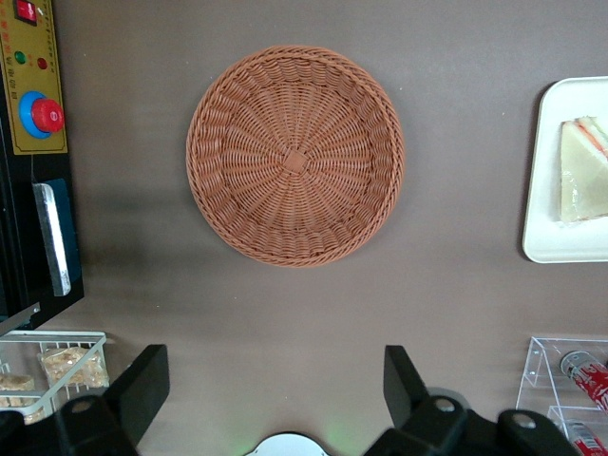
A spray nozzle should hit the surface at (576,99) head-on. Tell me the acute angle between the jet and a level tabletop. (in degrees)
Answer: Around 89°.
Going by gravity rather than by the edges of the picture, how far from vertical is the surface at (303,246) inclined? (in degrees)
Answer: Around 36°.
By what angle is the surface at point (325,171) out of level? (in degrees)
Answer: Around 1°.
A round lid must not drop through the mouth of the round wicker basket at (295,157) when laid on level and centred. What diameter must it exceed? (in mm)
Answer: Around 272 mm.
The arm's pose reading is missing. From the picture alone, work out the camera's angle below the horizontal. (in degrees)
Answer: Around 74°.
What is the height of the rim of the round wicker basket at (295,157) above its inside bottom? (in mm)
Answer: Around 45 mm.
